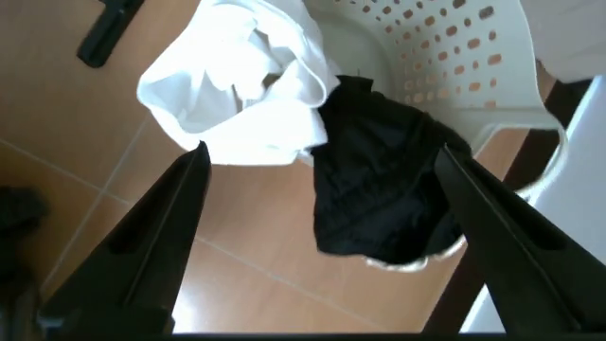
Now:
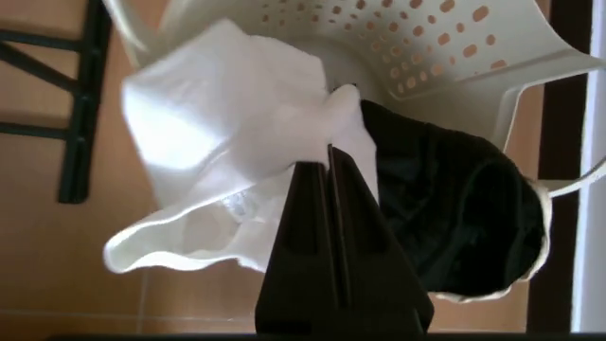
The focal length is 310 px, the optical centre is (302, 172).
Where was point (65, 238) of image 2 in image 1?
[67, 91]
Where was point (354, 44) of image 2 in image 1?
[387, 46]
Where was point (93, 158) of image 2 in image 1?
[124, 34]
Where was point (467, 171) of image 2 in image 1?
[436, 149]
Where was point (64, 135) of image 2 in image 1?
[107, 2]
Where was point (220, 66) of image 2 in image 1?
out of view
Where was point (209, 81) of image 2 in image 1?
out of view
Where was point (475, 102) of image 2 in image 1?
[461, 127]
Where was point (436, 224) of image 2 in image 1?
[396, 183]
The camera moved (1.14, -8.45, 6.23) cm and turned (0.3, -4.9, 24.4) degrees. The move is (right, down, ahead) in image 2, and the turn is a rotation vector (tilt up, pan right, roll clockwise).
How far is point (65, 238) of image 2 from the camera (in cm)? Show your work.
In image 1: (67, 91)
Lens distortion: small
Without the rotation = (67, 91) rotated by (-0.3, 4.9, -24.4) degrees = (95, 190)
Shift in y = 190 - 238 = -48 px
Pixels from centre = 190 - 172 = 18 px
Depth = (focal length * move down - pixels from centre * move ahead) / shift = (310 * (-8.45) - 18 * 6.23) / (-48) = (-2619.5 - 112.14) / (-48) = -2731.64 / (-48) = 56.9 cm
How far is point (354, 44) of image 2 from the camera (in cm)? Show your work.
In image 1: (387, 46)
Lens distortion: small
Without the rotation = (387, 46) rotated by (-0.3, 4.9, -24.4) degrees = (354, 16)
Shift in y = 16 - 44 = -28 px
Pixels from centre = 16 - 172 = -156 px
Depth = (focal length * move down - pixels from centre * move ahead) / shift = (310 * (-8.45) - (-156) * 6.23) / (-28) = (-2619.5 - (-971.88)) / (-28) = -1647.62 / (-28) = 58.8 cm
